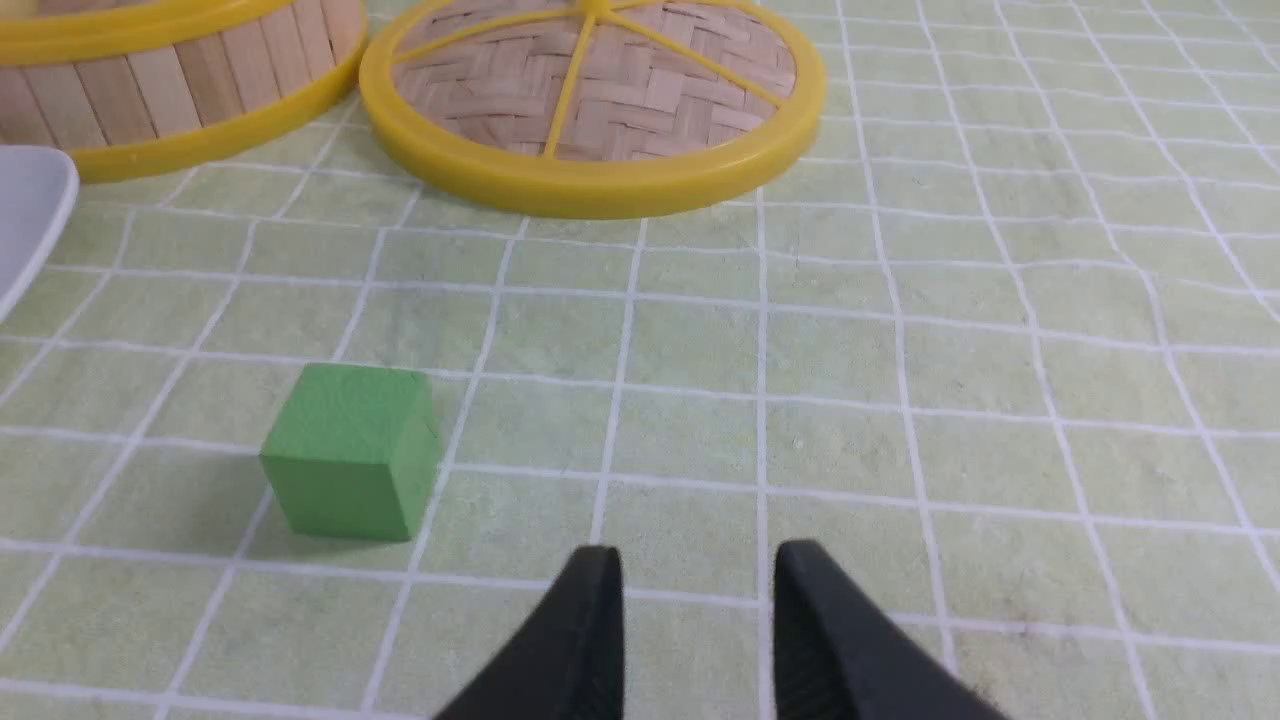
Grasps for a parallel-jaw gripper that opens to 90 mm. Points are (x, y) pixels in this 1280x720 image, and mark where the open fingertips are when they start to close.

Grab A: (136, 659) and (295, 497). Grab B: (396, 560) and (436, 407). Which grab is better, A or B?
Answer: B

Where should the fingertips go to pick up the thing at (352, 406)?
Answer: [[212, 486], [514, 469]]

